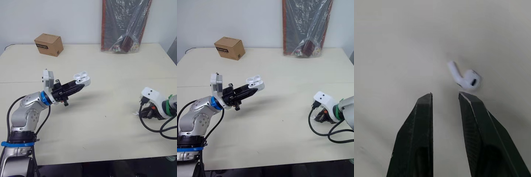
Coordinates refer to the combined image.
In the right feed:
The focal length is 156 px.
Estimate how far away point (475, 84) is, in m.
0.119
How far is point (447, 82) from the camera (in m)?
0.122
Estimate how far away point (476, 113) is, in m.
0.070
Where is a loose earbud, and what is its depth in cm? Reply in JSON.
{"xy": [465, 76], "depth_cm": 12.0}
